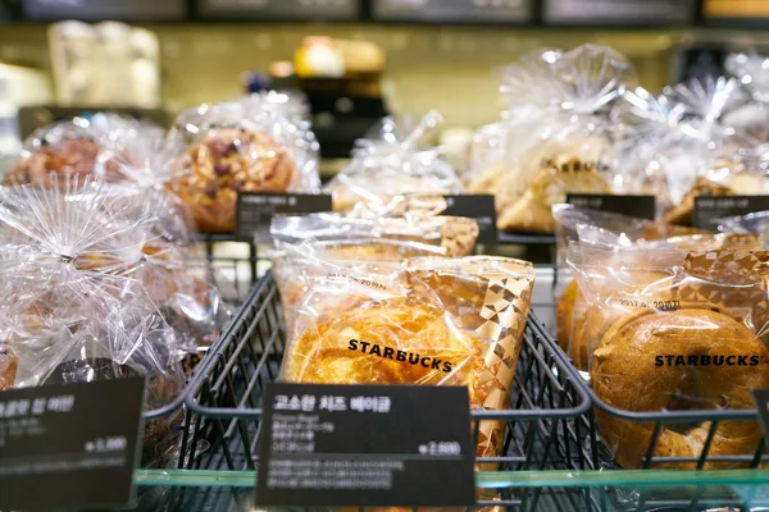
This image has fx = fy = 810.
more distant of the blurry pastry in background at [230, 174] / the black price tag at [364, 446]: The blurry pastry in background
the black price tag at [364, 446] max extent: 105 mm
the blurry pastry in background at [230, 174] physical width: 102 mm
